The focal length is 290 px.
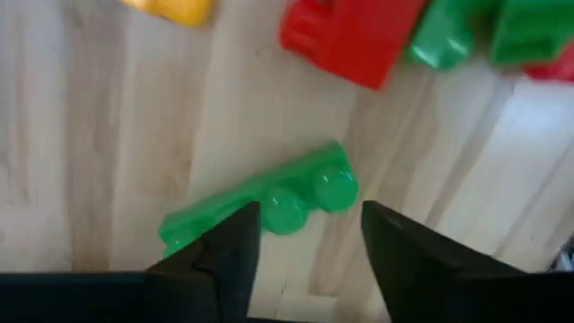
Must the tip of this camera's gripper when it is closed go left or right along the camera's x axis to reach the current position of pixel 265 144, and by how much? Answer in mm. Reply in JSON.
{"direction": "left", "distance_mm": 25}

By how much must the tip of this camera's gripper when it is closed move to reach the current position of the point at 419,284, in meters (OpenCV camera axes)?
(0.021, 0.010, -0.040)

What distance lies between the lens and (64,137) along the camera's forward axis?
0.549ft

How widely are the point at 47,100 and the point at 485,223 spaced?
314mm

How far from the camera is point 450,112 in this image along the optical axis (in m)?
0.193

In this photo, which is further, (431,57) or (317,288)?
(317,288)

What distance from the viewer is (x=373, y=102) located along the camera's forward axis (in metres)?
0.183

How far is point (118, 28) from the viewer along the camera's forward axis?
15.0cm

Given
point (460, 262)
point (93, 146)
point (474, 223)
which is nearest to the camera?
point (460, 262)

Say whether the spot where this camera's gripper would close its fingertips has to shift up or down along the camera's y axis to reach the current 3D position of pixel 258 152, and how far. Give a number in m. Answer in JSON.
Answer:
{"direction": "up", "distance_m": 0.026}

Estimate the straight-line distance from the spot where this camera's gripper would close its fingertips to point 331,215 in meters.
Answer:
0.106

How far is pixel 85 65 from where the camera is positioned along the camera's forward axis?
0.507 ft

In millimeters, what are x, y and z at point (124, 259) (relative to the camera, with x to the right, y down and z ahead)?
(-116, 68, 203)

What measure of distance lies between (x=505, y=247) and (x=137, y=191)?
295 millimetres

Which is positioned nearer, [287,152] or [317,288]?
[287,152]

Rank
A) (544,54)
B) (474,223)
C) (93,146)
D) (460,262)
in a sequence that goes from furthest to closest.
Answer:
(474,223) > (93,146) > (544,54) > (460,262)

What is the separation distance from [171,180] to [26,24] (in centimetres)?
10.7

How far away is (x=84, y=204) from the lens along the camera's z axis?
0.184 m

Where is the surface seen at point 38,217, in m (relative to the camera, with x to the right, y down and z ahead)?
(-0.160, 0.034, 0.183)

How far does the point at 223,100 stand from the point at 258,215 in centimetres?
9.8

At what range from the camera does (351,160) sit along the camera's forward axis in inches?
7.74

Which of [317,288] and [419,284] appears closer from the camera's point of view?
[419,284]

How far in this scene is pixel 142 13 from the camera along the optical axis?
0.149 metres

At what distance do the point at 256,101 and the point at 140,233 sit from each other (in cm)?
12.0

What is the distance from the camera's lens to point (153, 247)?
20.3 cm

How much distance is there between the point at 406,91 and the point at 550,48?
0.227 feet

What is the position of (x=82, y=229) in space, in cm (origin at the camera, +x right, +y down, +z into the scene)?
(-13.7, 4.3, 19.1)
